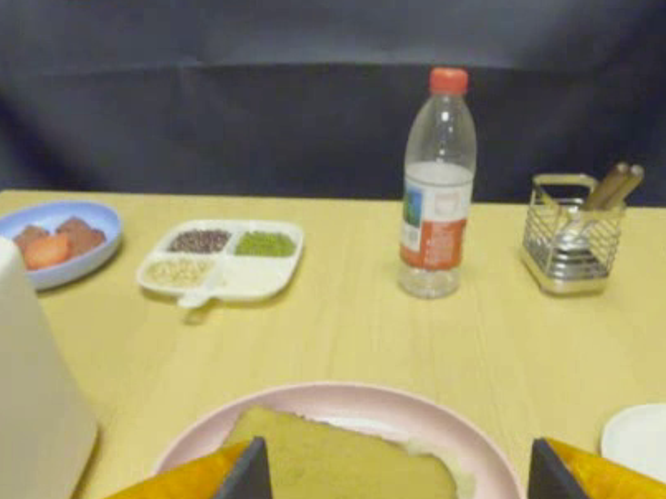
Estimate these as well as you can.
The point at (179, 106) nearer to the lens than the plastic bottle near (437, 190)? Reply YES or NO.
NO.
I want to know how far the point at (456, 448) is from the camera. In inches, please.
12.2
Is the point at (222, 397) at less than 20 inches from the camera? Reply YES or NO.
YES.
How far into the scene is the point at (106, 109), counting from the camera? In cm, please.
79.3
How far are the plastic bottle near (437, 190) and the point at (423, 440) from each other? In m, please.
0.245
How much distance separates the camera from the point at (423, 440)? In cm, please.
32.3
